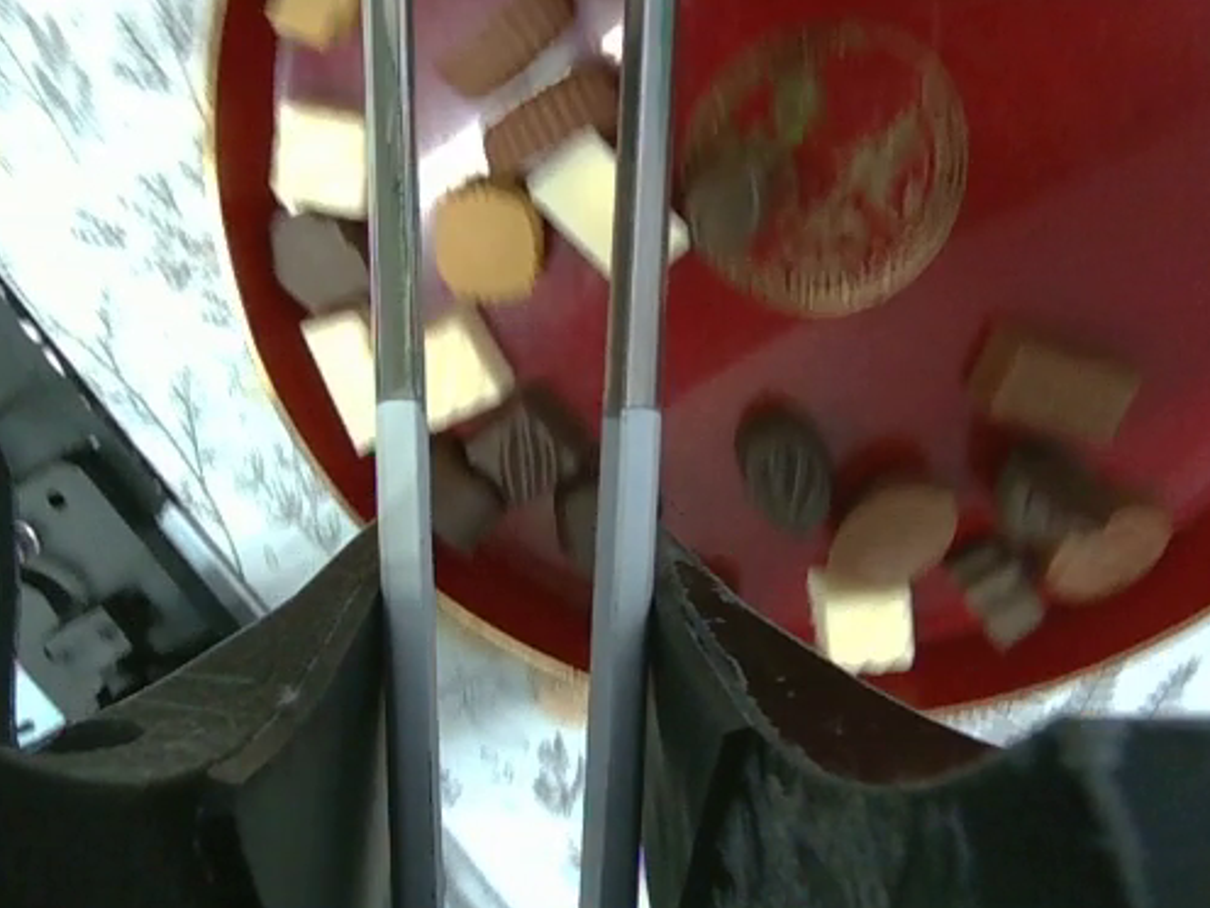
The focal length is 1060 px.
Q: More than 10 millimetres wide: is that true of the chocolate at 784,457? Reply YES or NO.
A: YES
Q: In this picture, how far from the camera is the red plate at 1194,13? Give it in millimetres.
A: Roughly 242 millimetres
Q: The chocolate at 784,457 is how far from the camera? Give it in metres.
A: Roughly 0.276 metres
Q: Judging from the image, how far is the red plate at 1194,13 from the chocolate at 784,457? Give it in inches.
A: Roughly 5.5 inches
